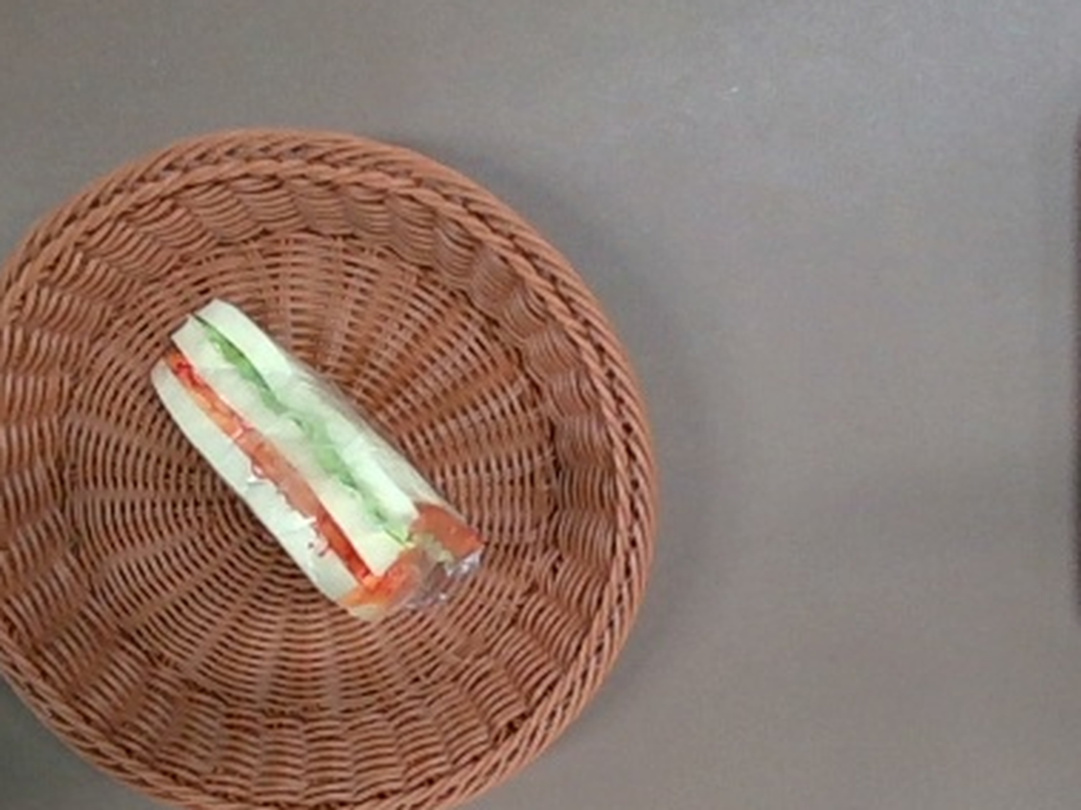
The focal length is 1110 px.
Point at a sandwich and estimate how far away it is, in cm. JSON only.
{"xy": [366, 529], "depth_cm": 37.8}
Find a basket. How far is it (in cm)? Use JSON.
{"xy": [132, 600], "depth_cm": 50.1}
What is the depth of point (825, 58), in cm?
44.9
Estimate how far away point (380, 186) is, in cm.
40.7
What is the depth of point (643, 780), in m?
0.537
